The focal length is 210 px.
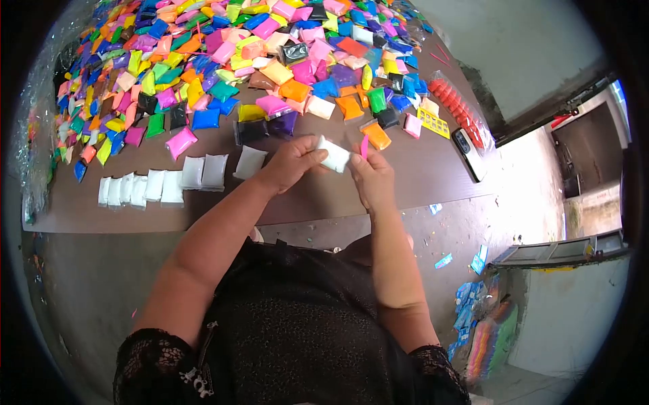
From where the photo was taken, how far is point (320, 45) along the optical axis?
1.249 feet

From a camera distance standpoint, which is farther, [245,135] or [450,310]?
[450,310]

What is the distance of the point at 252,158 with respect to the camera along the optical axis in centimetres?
36.8

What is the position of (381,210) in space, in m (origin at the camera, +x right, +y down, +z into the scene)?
(0.106, 0.025, 0.356)

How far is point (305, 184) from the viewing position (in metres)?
0.43

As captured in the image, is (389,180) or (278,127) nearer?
(389,180)

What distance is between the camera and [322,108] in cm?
42.2

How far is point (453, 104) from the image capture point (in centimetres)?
51.3

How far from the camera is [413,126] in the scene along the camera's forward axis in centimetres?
46.6

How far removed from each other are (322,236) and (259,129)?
736 millimetres

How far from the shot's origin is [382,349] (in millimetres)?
203

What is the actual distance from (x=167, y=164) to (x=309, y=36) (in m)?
0.43

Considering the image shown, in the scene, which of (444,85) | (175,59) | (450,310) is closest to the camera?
(175,59)

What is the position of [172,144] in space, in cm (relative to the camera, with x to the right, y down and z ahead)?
(-30.9, -10.7, 34.2)

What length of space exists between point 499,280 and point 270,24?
215.4cm

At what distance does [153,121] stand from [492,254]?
2.12 meters

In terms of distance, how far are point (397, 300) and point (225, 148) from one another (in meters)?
0.43

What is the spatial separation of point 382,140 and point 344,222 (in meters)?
0.68

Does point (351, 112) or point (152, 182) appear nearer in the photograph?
point (152, 182)

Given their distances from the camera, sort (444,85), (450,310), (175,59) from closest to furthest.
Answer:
1. (175,59)
2. (444,85)
3. (450,310)

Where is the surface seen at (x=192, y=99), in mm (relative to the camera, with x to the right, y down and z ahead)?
(-278, -207, 349)

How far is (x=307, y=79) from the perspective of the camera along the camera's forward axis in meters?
0.41

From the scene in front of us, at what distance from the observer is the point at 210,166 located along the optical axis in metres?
0.36
